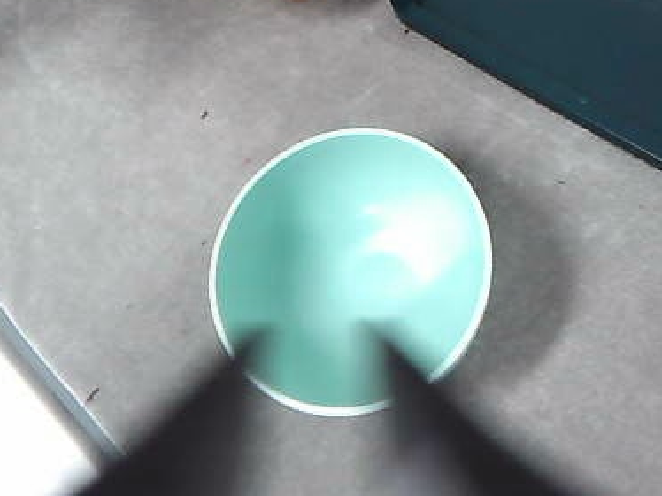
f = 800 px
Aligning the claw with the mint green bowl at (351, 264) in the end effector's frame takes 18 millimetres right and 113 millimetres down.
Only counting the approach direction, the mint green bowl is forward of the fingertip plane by 229 millimetres.
